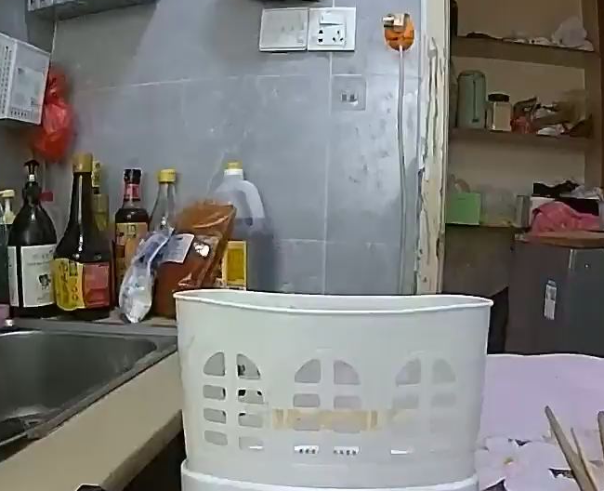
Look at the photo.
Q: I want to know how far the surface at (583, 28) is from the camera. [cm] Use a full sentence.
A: The surface at (583, 28) lies at roughly 210 centimeters from the camera.
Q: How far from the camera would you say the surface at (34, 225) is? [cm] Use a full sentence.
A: The camera's distance to the surface at (34, 225) comes out to 89 centimeters.
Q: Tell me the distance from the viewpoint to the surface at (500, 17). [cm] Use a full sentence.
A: The surface at (500, 17) lies at roughly 222 centimeters from the camera.
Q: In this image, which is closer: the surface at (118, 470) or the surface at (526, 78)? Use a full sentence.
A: In this photo, of the surface at (118, 470) and the surface at (526, 78), the one closer to the camera is the surface at (118, 470).
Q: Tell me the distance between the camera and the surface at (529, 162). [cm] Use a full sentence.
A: The z-distance from the camera to the surface at (529, 162) is 221 centimeters.
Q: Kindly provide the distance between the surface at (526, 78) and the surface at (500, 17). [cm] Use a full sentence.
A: The direct distance between the surface at (526, 78) and the surface at (500, 17) works out to 30 centimeters.
